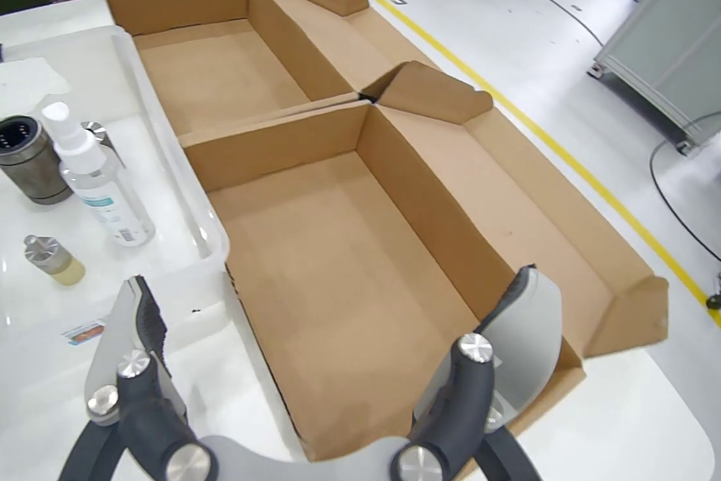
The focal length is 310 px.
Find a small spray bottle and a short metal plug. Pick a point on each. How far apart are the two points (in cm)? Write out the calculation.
Small spray bottle: at (98, 185), depth ~ 22.5 cm
Short metal plug: at (54, 257), depth ~ 24.5 cm
Difference across the image ~ 7.5 cm
Depth difference = 24.5 - 22.5 = 2.0 cm
Total distance = sqrt(difference across the image**2 + depth difference**2) = sqrt(7.5**2 + 2.0**2) = 7.8 cm
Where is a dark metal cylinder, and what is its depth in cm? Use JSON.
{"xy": [21, 158], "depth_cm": 25.9}
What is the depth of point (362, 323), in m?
0.296
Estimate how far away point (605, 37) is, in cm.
278.5
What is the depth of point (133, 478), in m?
0.220
